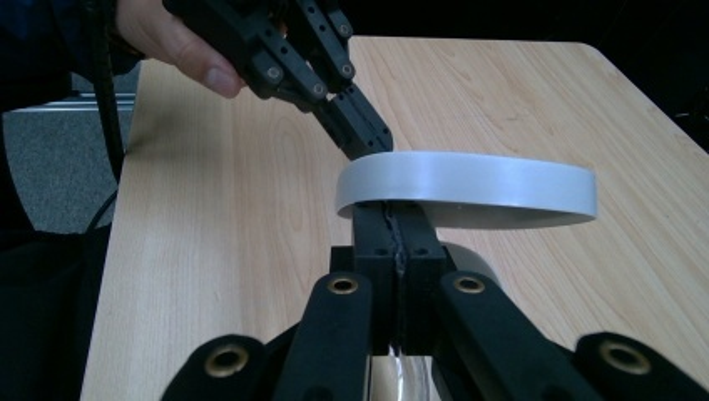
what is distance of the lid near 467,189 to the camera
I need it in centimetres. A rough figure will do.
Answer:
9 centimetres
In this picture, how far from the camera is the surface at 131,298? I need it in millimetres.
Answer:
220 millimetres
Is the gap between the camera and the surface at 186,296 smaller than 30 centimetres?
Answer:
yep
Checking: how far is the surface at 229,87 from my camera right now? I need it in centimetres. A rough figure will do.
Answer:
19 centimetres
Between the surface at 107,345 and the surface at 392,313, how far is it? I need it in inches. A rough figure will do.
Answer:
8 inches
